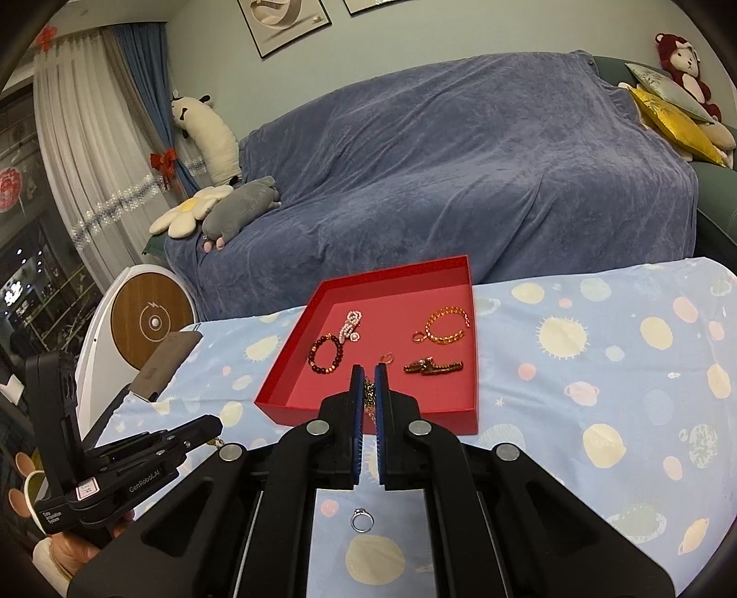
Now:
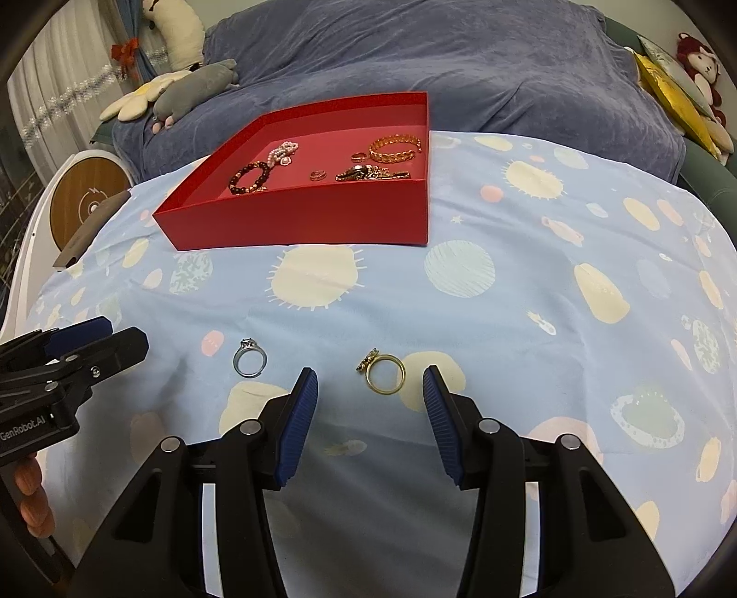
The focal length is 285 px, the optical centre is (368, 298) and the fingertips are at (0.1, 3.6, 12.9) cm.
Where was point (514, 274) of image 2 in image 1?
[540, 447]
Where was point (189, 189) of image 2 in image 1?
[278, 374]
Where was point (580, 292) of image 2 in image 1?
[586, 453]
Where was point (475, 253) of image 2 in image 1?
[512, 432]
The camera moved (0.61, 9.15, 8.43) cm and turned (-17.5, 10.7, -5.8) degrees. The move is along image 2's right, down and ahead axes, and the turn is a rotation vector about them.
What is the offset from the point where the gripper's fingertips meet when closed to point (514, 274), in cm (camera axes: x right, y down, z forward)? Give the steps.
Same point in image 1: (540, 447)
Lens distortion: too large to triangulate
Depth: about 16.4 cm
Right of the camera: about 9.3 cm
Down from the camera: about -1.6 cm
Offset = (right, down, depth) - fingertips = (9.3, -1.6, 16.4) - (0.1, 3.6, 12.9) = (9.2, -5.2, 3.5) cm
Between the fingers? no
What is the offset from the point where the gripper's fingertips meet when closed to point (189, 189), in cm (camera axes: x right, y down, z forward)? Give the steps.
Same point in image 1: (278, 374)
Lens distortion: too large to triangulate
Depth: about 23.7 cm
Right of the camera: about -18.7 cm
Down from the camera: about -11.4 cm
Offset = (right, down, depth) - fingertips = (-18.7, -11.4, 23.7) - (0.1, 3.6, 12.9) = (-18.8, -15.0, 10.8) cm
Between the fingers? no
